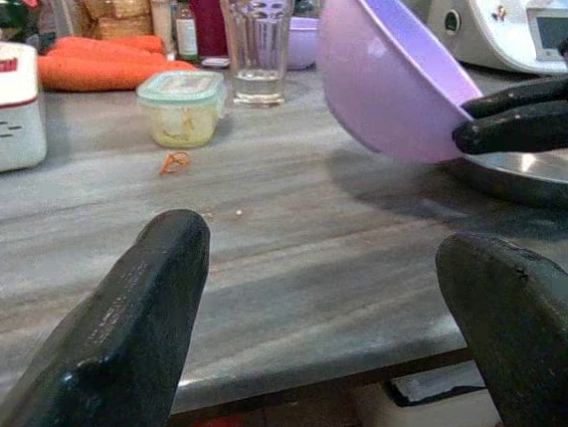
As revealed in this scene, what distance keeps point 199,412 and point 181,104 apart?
0.237m

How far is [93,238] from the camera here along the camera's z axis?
23.5 cm

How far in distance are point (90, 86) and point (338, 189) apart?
34.1 cm

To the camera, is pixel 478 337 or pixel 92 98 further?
pixel 92 98

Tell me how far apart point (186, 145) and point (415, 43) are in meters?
0.204

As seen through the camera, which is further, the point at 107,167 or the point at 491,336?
the point at 107,167

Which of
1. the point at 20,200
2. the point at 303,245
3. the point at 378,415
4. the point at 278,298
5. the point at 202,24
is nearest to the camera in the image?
the point at 278,298

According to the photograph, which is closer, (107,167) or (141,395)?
(141,395)

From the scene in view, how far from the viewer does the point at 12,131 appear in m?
0.271

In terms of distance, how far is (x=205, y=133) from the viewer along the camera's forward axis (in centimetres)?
33.7

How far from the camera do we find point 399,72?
0.194 metres

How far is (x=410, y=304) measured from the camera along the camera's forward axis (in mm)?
191

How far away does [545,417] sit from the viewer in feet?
0.207

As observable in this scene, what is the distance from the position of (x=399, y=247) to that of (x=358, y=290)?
0.045 meters

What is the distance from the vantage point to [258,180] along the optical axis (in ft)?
0.972

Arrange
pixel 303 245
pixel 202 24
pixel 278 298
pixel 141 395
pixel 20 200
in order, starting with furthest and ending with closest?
1. pixel 202 24
2. pixel 20 200
3. pixel 303 245
4. pixel 278 298
5. pixel 141 395

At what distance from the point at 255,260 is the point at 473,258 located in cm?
14.4

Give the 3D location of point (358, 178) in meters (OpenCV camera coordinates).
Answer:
(0.056, -0.026, 0.300)

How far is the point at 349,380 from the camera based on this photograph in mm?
167

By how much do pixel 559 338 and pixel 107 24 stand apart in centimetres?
66.6

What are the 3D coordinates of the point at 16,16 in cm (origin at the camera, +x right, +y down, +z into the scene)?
(-32.3, -23.8, 49.8)

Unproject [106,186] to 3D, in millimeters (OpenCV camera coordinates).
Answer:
(-124, -19, 287)

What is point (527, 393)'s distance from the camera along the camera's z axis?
67 mm
